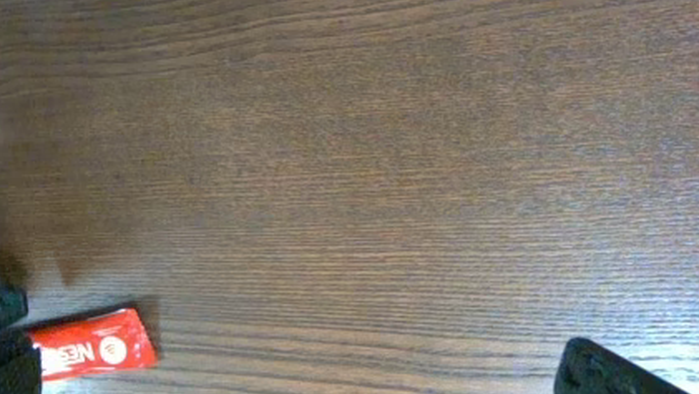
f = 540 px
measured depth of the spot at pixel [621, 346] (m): 0.248
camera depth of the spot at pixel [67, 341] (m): 0.287
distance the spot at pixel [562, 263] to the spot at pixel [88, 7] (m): 0.269
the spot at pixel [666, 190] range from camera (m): 0.238
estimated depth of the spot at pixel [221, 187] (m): 0.272
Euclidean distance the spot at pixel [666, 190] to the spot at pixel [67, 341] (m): 0.303
